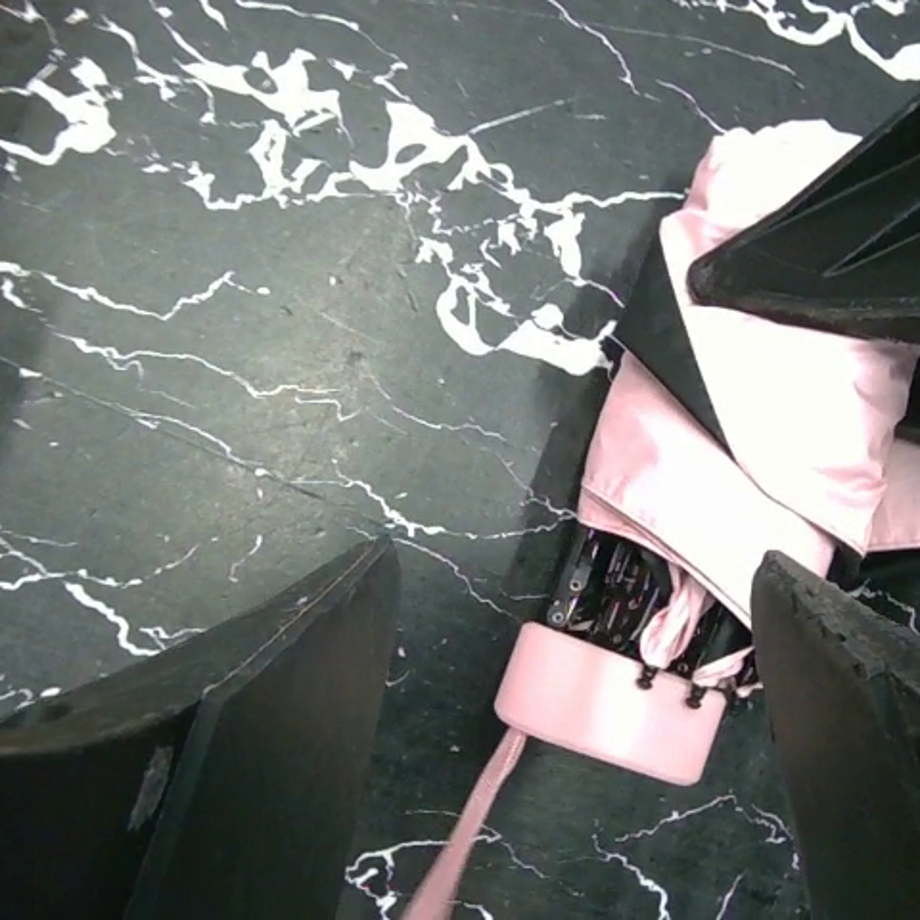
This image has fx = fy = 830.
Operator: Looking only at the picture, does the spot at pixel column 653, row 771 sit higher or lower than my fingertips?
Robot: lower
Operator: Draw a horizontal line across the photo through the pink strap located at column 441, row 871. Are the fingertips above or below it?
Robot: above
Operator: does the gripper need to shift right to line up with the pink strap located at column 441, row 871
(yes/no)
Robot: no
